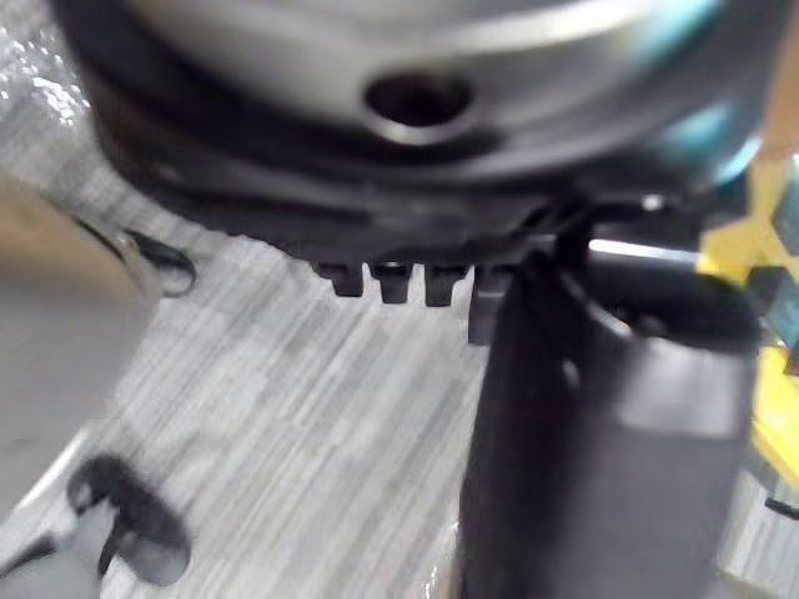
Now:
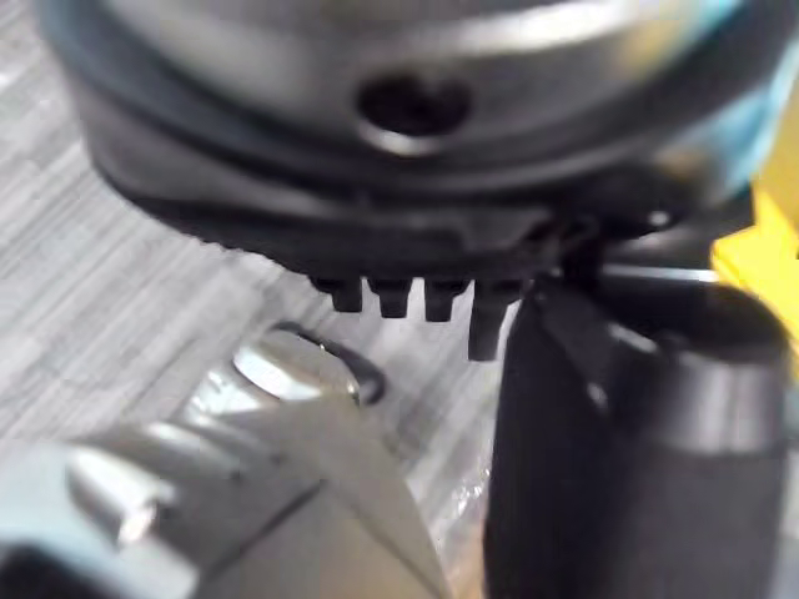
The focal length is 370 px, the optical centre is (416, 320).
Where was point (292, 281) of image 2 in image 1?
[306, 346]
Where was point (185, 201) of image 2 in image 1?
on the gripper
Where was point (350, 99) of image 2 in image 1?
moved
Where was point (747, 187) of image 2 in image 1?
on the gripper
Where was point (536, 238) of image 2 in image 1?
on the gripper
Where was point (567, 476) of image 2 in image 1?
on the gripper
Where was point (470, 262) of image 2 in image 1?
on the gripper
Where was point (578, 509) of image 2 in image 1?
on the gripper
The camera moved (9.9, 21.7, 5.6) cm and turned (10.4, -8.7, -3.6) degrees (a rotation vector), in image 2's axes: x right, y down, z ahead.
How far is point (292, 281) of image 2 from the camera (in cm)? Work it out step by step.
Match in image 1: (306, 346)
Lens distortion: small
With the camera's turn undone = (306, 346) rotated by (-10.4, 8.7, 3.6) degrees = (359, 408)
Disparity in y = 408 − 281 = 127 px
Pixels from centre = 408 − 320 = 88 px
Depth = (focal length × move down − pixels from centre × move ahead) ÷ disparity = (370 × 21.7 − 88 × 5.6) ÷ 127 = (8029 − 492.8) ÷ 127 = 7536.2 ÷ 127 = 59.3 cm
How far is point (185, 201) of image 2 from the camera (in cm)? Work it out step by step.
Match in image 1: it moves with the camera, so can't triangulate
Depth ≈ 5.1 cm
